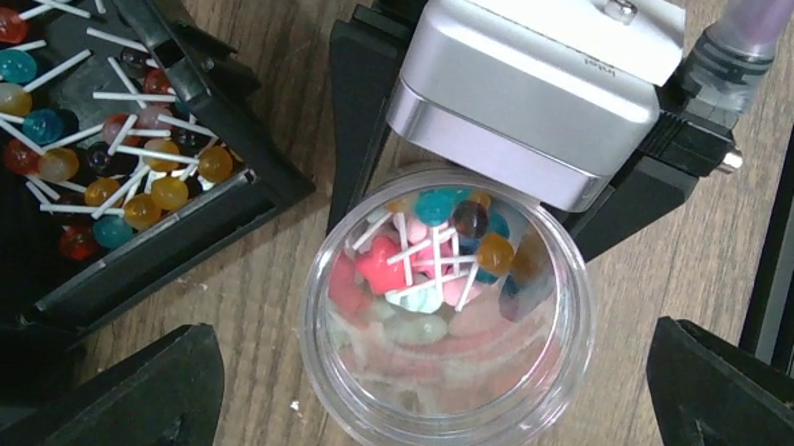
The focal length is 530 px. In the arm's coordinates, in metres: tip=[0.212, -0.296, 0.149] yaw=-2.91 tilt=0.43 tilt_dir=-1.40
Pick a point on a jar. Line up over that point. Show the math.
Jar: at (509, 322)
Spot straight below the gripper: (428, 256)
Offset right in the picture ≈ 0.027 m
Offset up in the picture ≈ -0.020 m
Picture right, in the arm's axes = (cos(yaw), sin(yaw)) = (cos(-2.91), sin(-2.91)) = (-0.973, -0.230)
Picture up, in the arm's axes = (-sin(yaw), cos(yaw)) = (0.230, -0.973)
Move = offset right × picture right + offset up × picture up = 0.027 × (-0.973, -0.230) + (-0.020) × (0.230, -0.973) = (-0.031, 0.013) m
Target = tip + move = (0.212, -0.296) + (-0.031, 0.013) = (0.181, -0.283) m
Length of the move = √((-0.031)² + 0.013²) = 0.034 m
Already lined up (within 0.02 m)? 0.034 ≥ 0.02, so no
